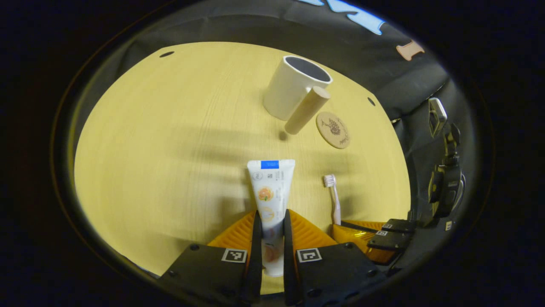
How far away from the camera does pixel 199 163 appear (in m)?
0.158

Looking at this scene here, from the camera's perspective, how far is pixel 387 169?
312mm

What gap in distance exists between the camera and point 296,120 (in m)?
0.166

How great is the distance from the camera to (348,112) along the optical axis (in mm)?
329

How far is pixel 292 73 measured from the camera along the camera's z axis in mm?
138

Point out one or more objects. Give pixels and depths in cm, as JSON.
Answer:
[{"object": "cup", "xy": [294, 87], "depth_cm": 15.5}]

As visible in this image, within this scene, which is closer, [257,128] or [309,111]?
[309,111]

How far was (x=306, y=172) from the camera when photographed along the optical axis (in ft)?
0.677

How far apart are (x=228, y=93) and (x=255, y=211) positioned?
8.89 inches

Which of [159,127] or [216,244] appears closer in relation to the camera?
[216,244]

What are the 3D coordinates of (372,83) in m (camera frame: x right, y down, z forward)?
(0.538, -0.450, 0.470)

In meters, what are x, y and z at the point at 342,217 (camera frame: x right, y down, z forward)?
(0.125, 0.122, 0.198)

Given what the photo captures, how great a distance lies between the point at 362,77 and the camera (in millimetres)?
455

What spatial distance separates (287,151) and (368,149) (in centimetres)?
25.2

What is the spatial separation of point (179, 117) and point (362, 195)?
0.377 meters

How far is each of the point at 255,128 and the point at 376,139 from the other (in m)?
0.383

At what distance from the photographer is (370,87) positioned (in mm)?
503

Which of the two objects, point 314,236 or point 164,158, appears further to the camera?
point 164,158
